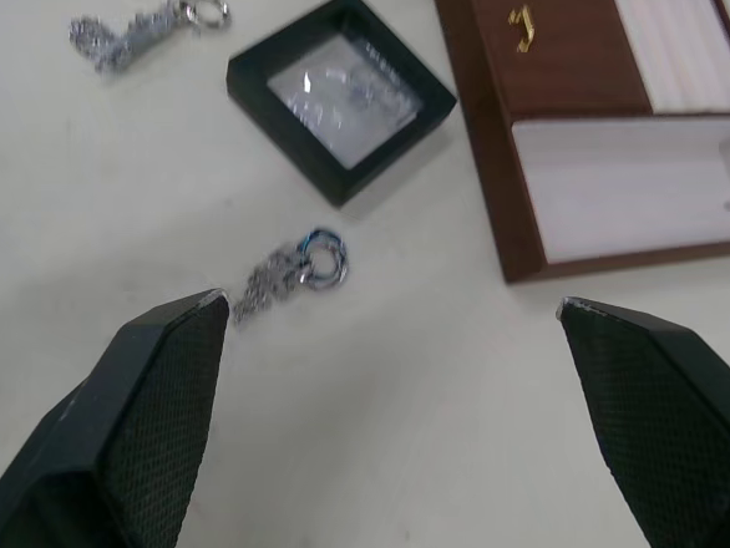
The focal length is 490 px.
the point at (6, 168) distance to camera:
17cm
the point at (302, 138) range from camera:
18cm
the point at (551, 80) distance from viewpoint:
21cm
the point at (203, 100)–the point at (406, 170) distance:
9cm
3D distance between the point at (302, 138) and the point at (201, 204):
5cm
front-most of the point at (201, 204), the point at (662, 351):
The point at (662, 351)
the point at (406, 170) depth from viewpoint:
21cm
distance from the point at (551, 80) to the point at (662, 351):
17cm
